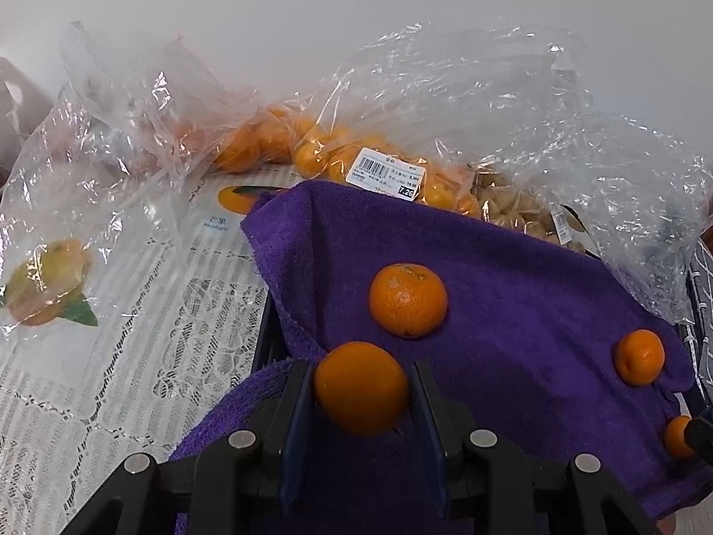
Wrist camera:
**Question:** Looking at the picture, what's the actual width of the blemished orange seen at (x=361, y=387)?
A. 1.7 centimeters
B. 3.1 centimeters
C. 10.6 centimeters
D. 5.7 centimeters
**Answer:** B

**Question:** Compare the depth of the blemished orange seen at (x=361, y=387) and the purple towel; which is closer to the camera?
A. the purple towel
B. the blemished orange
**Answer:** B

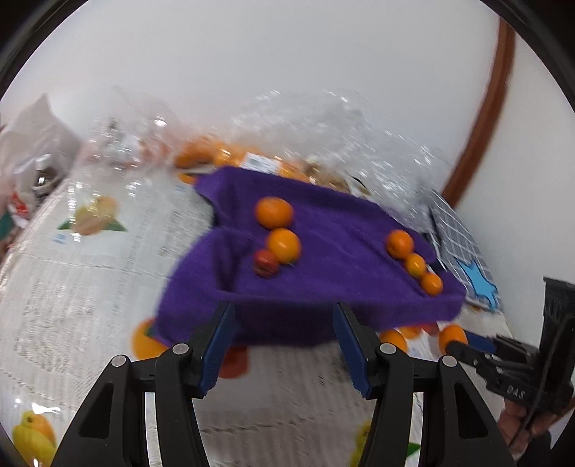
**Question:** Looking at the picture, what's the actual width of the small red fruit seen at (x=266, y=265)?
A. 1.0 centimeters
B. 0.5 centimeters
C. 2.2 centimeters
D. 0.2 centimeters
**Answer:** C

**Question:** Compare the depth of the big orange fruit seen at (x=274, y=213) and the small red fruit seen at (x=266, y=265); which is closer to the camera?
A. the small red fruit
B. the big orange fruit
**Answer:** A

